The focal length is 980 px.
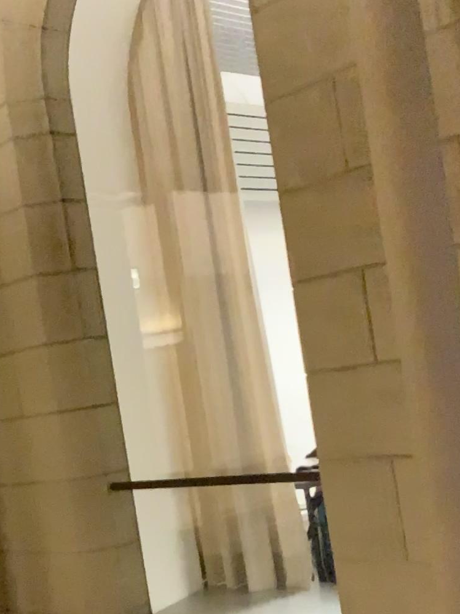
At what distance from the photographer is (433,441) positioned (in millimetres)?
3061

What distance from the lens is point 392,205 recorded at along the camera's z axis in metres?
3.23

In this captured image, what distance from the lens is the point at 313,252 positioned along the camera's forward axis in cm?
419

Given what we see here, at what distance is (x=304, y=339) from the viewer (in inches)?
168

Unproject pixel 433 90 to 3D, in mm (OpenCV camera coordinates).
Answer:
(665, -705, 3352)

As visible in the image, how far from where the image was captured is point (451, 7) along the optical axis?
145 inches

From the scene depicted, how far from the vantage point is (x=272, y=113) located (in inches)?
169

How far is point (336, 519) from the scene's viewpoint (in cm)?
418

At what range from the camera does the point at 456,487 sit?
10.2ft

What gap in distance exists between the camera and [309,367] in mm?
4285
